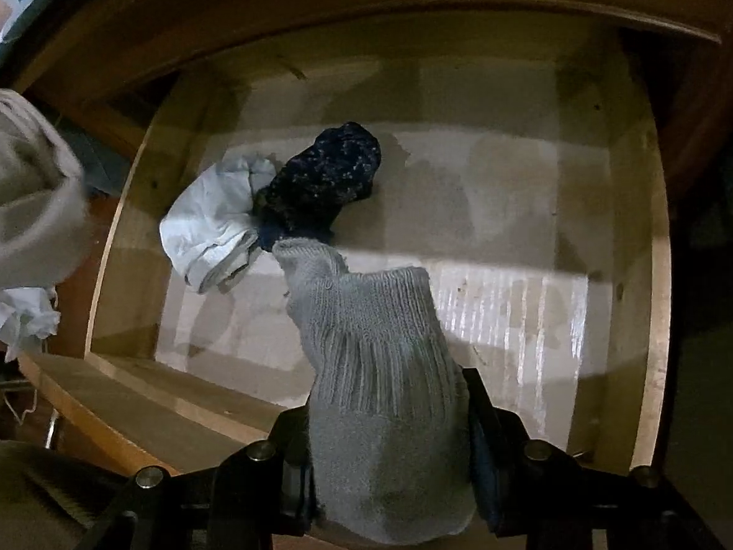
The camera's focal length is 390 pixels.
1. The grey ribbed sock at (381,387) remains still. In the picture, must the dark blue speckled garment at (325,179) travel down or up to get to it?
down
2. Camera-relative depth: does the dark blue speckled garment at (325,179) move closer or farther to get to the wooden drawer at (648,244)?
closer
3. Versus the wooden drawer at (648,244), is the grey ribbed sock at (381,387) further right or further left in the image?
left
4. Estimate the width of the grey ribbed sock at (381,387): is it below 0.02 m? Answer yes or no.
No.
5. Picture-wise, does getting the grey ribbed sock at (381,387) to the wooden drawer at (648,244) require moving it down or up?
up
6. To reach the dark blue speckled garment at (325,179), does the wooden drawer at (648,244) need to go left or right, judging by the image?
left
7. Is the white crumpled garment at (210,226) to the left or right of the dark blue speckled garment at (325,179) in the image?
left
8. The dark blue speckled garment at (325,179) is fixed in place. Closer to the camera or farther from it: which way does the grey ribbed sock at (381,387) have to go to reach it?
farther
